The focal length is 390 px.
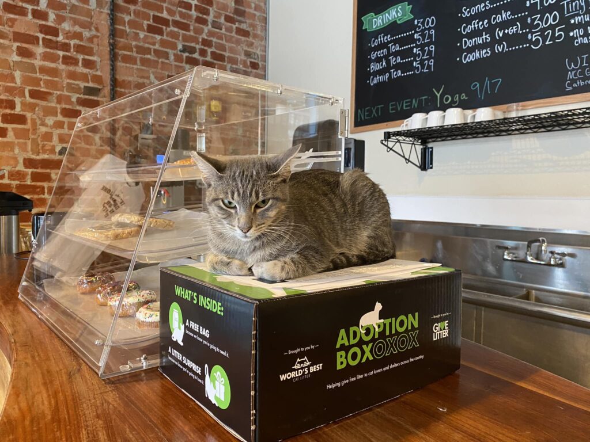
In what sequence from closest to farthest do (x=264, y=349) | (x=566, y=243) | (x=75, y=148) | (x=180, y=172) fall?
(x=264, y=349) < (x=180, y=172) < (x=75, y=148) < (x=566, y=243)

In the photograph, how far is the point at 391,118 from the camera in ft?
8.14

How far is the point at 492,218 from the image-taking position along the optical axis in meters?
1.93

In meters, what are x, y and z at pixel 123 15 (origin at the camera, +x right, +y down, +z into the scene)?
(-1.24, -1.48, 2.84)

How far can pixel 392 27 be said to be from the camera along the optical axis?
8.15ft

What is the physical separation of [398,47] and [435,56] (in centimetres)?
29

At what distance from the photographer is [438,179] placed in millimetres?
2223

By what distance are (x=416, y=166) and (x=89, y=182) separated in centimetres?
176

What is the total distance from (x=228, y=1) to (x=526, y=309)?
130 inches

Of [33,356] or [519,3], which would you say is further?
[519,3]

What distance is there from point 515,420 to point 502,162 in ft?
5.36

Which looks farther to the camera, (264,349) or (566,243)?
(566,243)

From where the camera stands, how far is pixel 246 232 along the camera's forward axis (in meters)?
0.83

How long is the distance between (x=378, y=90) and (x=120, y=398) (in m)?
2.40

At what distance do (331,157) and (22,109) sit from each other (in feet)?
7.26

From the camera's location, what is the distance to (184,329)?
659mm

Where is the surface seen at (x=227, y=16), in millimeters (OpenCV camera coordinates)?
(-578, -1759, 3383)

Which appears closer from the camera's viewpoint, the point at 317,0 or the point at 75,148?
the point at 75,148

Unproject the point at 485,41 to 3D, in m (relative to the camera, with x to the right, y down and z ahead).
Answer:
(0.97, -0.92, 2.01)

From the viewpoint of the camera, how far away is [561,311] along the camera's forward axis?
1.25 metres

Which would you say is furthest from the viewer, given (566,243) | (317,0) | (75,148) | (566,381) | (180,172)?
(317,0)

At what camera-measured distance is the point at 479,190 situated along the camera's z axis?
6.68 ft

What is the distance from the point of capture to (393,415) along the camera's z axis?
59 centimetres
